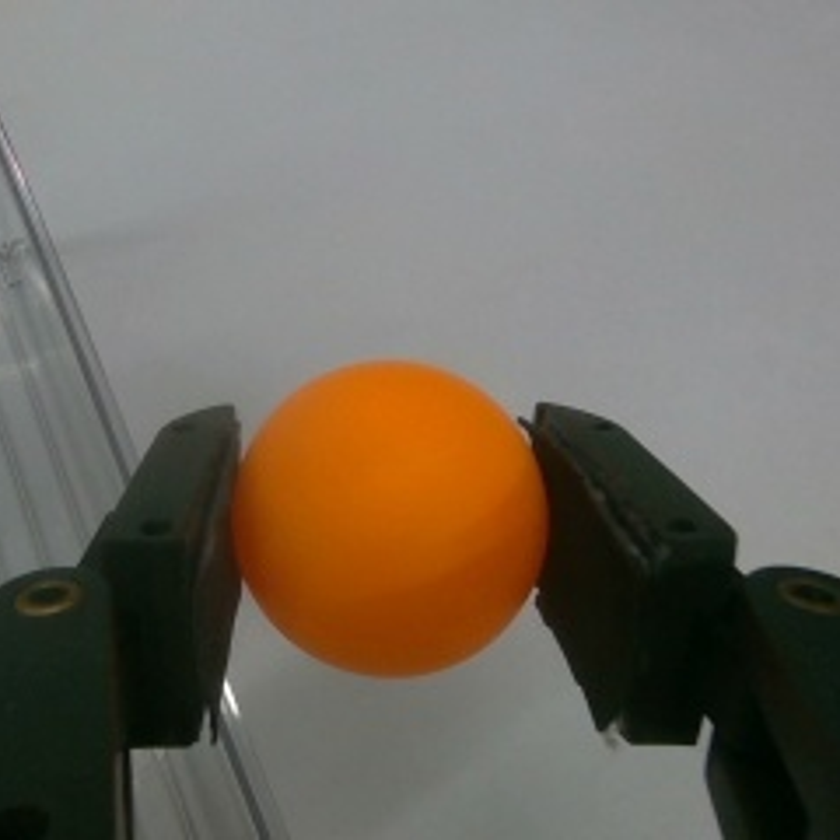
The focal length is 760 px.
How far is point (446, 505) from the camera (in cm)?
8.0
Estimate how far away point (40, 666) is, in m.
0.06
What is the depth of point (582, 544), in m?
0.08
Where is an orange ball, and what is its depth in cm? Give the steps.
Position in the image: (390, 509)
Edge pixels: (250, 449), (529, 588)
Size in the image = sqrt((529 - 250)^2 + (588 - 449)^2) = 312 px
Actual size: about 3.5 cm
Distance = focal length * actual size / size in the image = 760 * 3.5 / 312 = 8.5 cm
